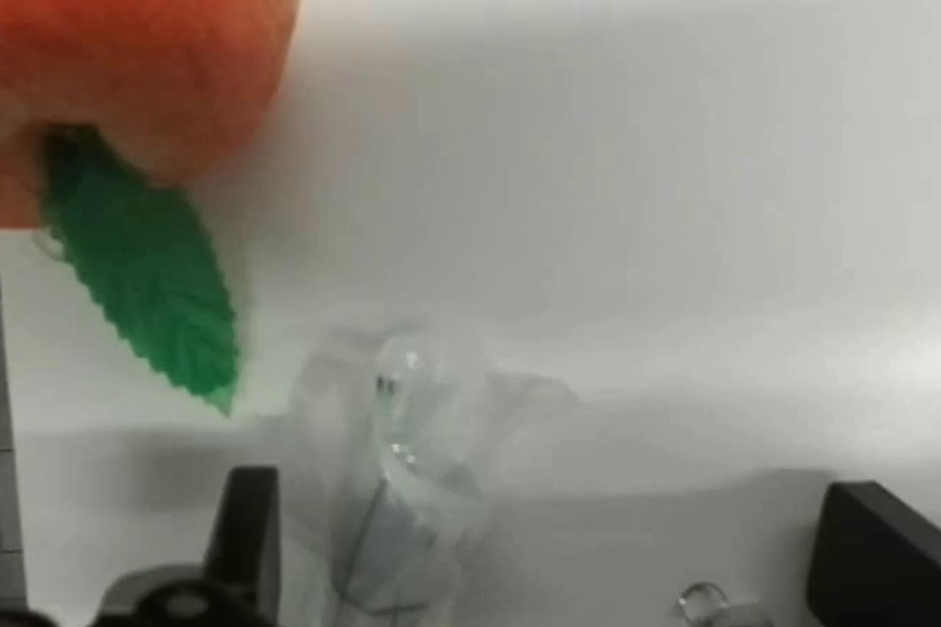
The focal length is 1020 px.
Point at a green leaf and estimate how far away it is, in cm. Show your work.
Pixel: (130, 232)
Opposite edges: (97, 304), (203, 228)
Apparent size = √((203 − 97)² + (304 − 228)²) = 130 px
Real size ≈ 2.0 cm
Depth = focal length × real size ÷ apparent size = 1020 × 2.0 ÷ 130 = 15.7 cm
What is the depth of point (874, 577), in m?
0.143
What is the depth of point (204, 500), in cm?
18.9
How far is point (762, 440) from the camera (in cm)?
15.9
